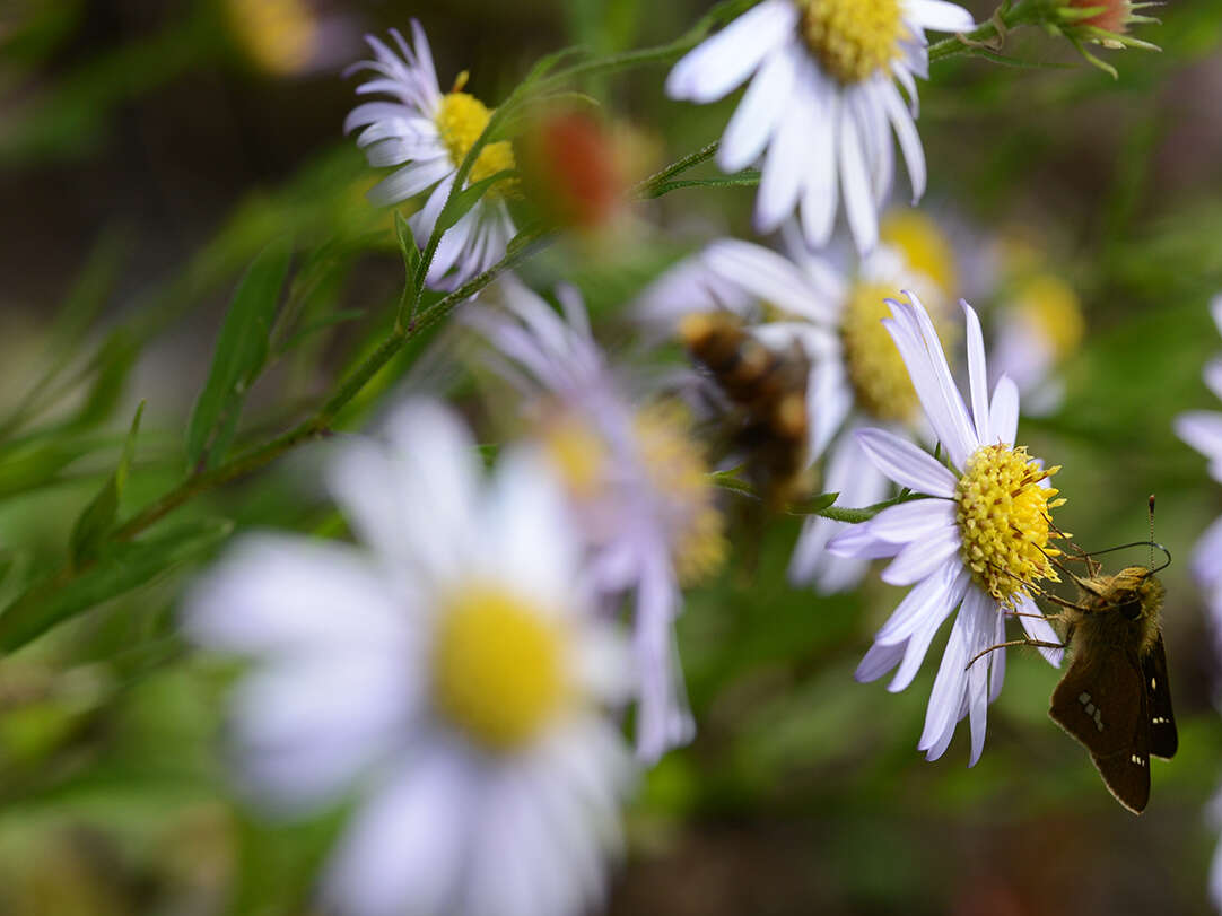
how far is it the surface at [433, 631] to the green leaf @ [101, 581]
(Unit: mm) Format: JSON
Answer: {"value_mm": 42}
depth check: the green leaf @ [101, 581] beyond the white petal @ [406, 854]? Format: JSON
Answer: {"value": true}
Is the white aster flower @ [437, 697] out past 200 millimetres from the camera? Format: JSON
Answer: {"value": false}
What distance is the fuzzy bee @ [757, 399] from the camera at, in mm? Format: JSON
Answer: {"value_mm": 143}
